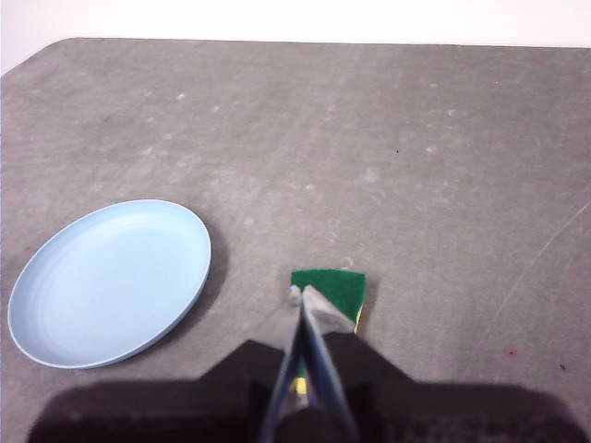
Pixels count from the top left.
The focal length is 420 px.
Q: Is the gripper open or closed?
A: The gripper appears to be closed or nearly closed.
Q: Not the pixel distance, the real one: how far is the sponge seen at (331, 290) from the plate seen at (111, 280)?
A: approx. 238 millimetres
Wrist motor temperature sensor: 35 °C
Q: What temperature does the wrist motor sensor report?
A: 35 °C
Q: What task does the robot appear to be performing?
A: The robot appears to be handling a green and yellow sponge, possibly in order to pick it up.
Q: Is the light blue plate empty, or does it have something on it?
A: The light blue plate is empty.
